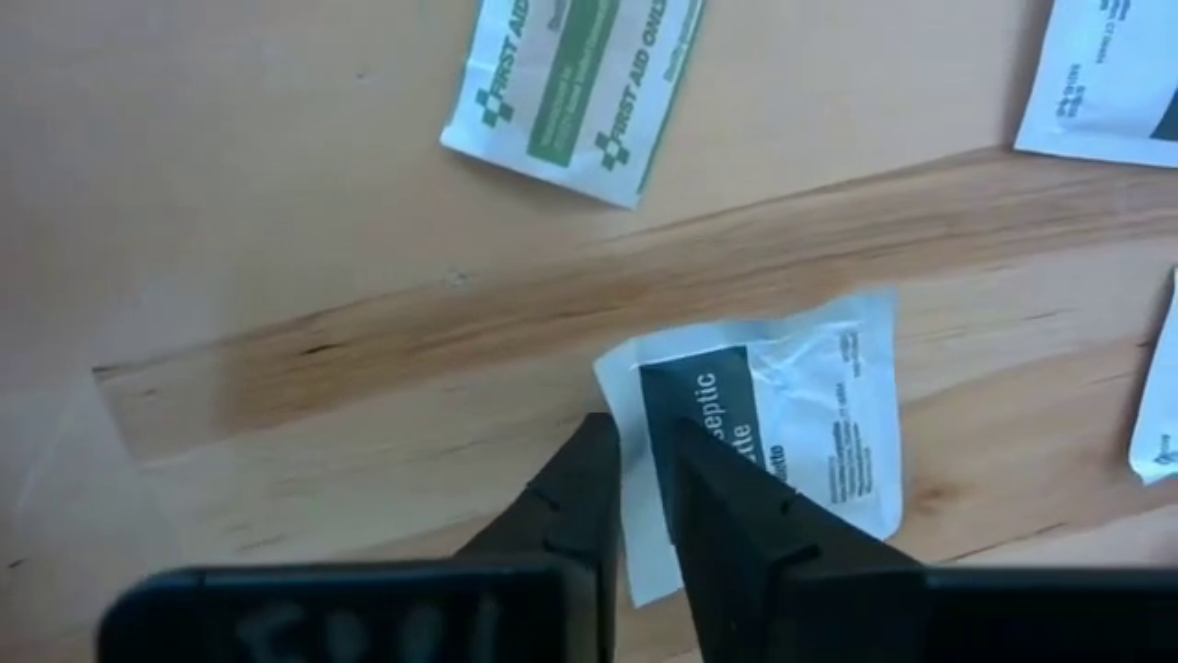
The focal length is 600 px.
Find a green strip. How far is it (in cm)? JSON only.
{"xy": [545, 146], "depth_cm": 9.5}
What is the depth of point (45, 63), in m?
0.084
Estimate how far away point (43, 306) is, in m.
0.092
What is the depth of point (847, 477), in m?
0.115
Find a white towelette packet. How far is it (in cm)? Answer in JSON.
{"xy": [575, 63], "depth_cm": 9.3}
